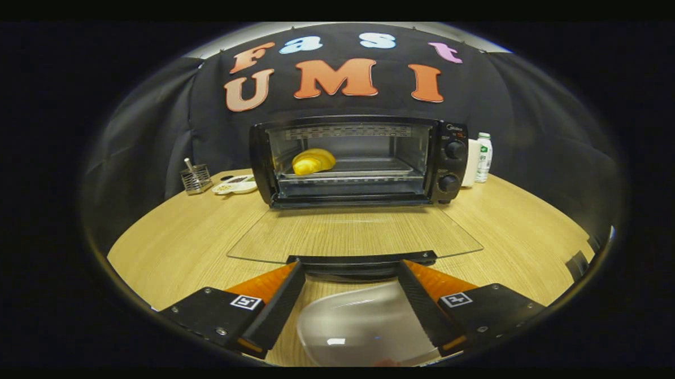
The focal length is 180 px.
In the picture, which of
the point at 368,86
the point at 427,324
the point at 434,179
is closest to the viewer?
the point at 427,324

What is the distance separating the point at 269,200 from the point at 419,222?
0.26 meters

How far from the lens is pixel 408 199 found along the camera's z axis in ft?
0.96

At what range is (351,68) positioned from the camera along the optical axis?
27.40 inches

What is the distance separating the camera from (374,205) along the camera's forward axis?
0.30 m

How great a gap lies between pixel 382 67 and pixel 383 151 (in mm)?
602

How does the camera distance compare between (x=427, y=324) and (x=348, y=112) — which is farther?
(x=348, y=112)

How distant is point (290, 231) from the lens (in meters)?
0.27

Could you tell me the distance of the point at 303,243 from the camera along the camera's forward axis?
23.7cm

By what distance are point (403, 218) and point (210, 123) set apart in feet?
4.05

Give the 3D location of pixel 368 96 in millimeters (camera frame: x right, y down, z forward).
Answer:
(136, -509, 757)

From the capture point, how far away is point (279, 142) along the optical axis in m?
0.32

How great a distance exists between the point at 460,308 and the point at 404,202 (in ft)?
0.82

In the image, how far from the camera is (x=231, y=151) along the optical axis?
0.97 m

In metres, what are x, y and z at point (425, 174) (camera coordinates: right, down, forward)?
(0.141, -0.030, 0.276)

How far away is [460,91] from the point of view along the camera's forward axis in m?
0.65

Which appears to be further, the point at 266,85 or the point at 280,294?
the point at 266,85

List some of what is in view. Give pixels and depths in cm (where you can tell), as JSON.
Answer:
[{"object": "food", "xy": [313, 160], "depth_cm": 30.1}, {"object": "worktop", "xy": [170, 245]}, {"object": "black toaster oven", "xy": [451, 160], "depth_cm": 24.3}]
